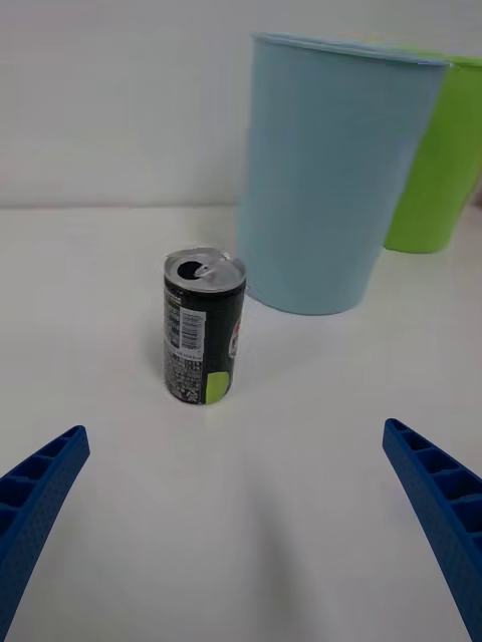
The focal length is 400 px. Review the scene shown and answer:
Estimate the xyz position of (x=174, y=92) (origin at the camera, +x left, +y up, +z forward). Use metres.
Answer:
(0.083, 0.293, 0.497)

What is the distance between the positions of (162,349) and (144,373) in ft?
0.109

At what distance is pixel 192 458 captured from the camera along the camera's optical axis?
25.2 centimetres

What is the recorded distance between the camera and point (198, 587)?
191 millimetres

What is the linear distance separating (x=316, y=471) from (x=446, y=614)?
0.092 m

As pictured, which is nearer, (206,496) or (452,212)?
(206,496)

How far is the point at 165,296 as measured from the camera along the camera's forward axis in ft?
0.832

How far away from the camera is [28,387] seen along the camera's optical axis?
292 mm

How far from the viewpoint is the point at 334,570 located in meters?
0.202

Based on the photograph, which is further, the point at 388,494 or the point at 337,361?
the point at 337,361

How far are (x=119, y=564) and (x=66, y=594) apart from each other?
2.6cm

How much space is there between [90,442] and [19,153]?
0.432 metres

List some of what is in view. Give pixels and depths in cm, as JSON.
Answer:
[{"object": "aluminum can", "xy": [204, 326], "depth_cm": 24.7}, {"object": "light blue bin", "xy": [331, 171], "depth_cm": 31.3}, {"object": "counter", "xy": [100, 301], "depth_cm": 39.3}]

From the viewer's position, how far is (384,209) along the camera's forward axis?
1.137ft

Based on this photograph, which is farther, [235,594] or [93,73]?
[93,73]

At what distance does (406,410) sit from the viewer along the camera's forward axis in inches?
11.98

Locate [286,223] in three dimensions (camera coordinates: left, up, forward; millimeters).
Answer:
(-42, 89, 351)

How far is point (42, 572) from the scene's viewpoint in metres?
0.191
